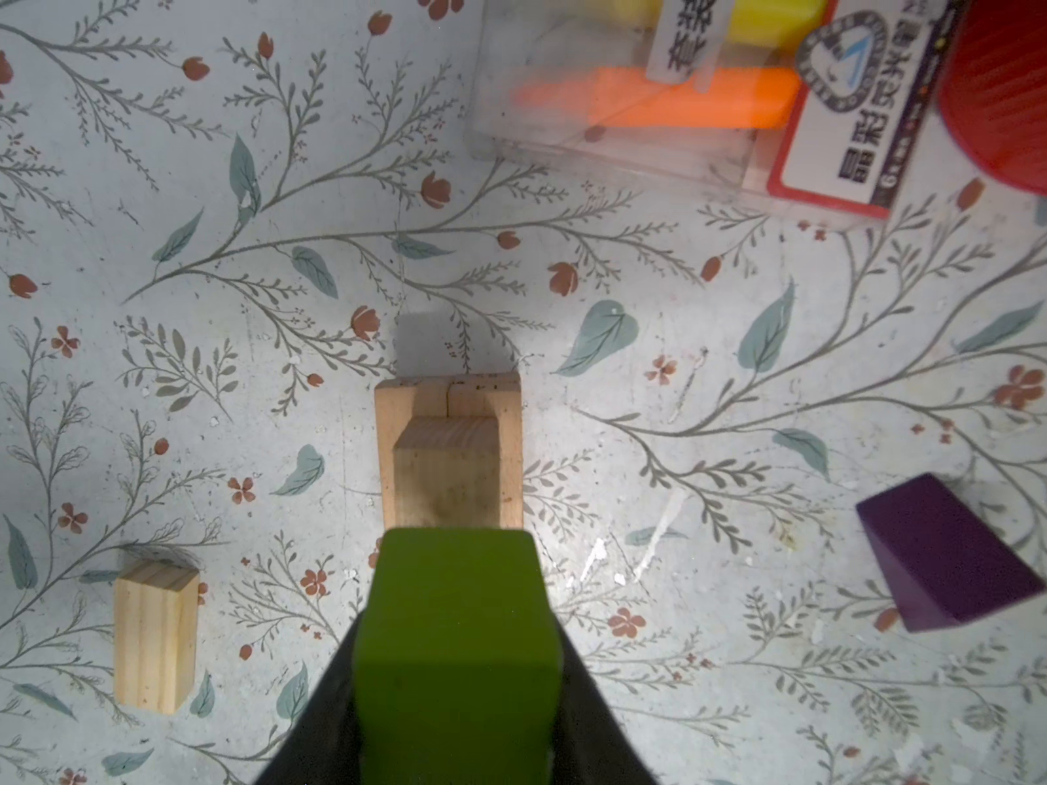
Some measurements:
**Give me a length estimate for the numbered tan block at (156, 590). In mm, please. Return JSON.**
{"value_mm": 63}

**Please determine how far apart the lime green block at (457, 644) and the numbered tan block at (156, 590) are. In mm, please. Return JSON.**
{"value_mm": 182}

